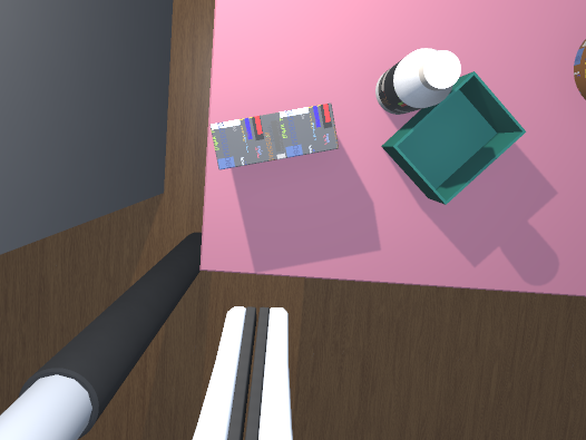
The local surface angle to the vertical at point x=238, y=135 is 90°.
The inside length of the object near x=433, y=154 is 4.0 in.
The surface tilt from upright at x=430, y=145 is 90°.
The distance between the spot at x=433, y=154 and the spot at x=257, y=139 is 8.2 in.
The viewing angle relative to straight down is 10°.
